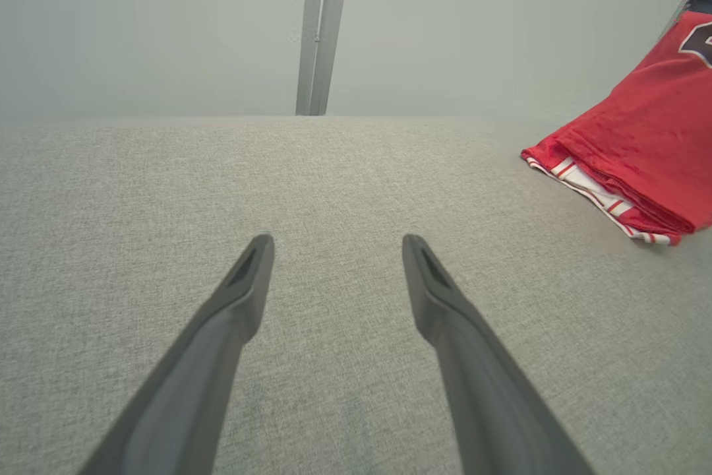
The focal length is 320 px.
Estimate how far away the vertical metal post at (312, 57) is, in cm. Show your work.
True span ≈ 6.9 cm
Edges: (300, 56), (333, 59)
Span in pixels = √((333 - 300)² + (59 - 56)²) = 33 px
Depth = focal length × true span / span in pixels = 320 × 6.9 / 33 = 66.9 cm
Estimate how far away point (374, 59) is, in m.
0.682
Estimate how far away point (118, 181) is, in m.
0.237
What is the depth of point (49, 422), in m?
0.123
